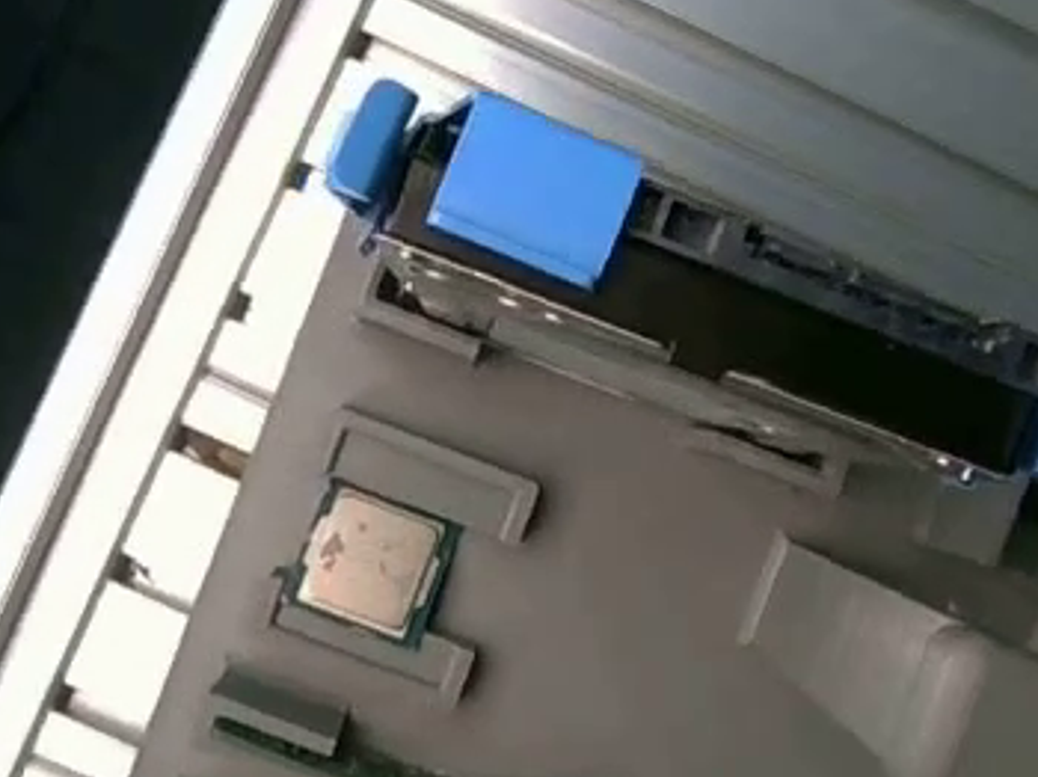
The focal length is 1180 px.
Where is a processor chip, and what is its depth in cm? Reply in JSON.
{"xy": [369, 567], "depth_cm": 30.7}
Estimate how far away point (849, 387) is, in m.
0.169
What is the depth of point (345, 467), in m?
0.306
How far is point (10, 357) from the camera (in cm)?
111.3
